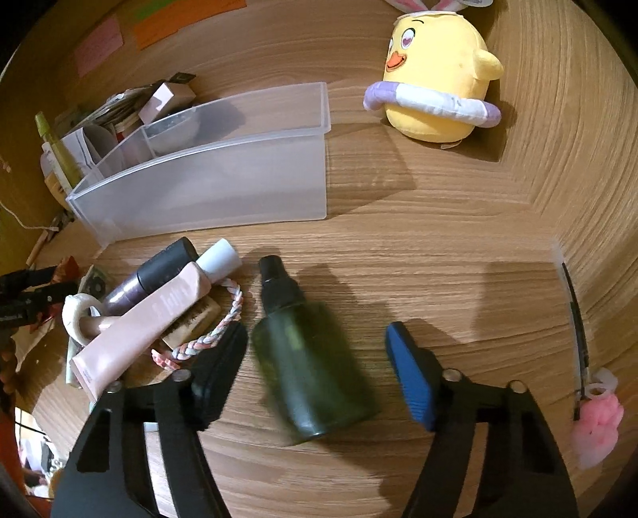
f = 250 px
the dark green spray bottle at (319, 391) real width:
3.9 cm.
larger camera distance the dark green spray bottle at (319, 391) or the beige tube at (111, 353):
The beige tube.
